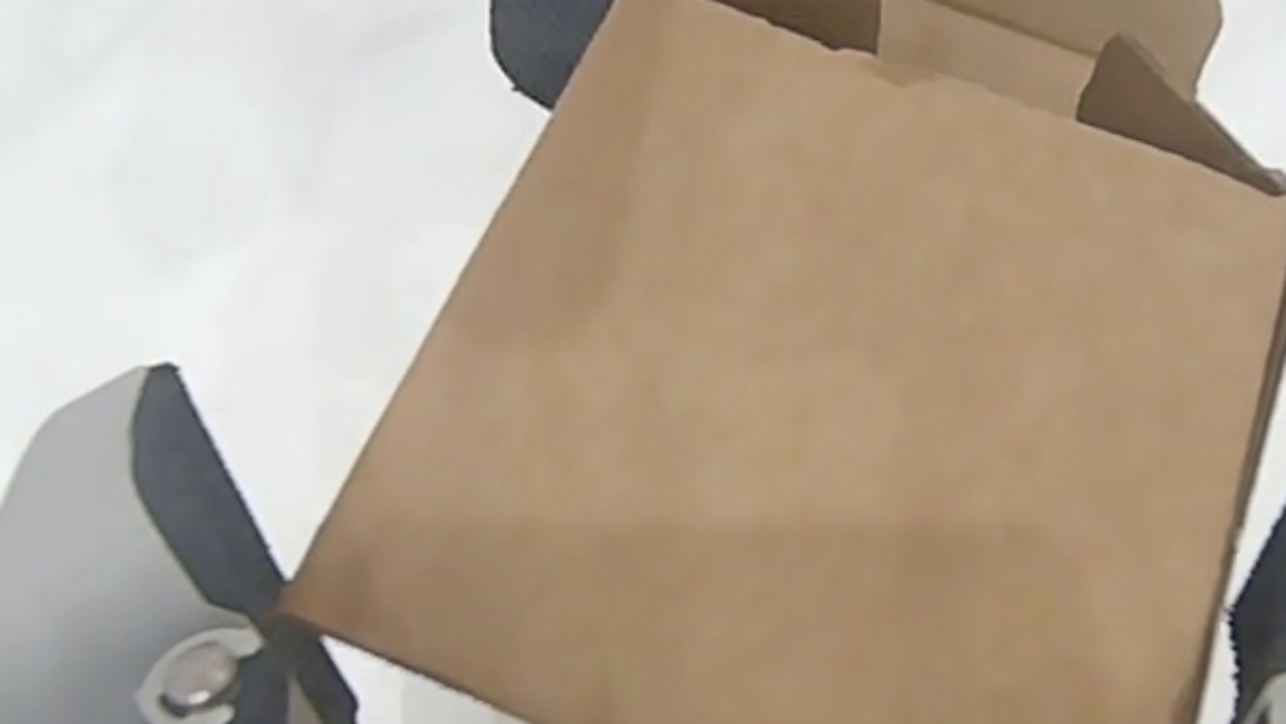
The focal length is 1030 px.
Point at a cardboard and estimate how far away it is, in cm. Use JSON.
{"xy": [812, 456], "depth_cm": 10.1}
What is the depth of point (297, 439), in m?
0.182
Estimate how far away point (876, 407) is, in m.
0.103
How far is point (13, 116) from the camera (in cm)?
20.7
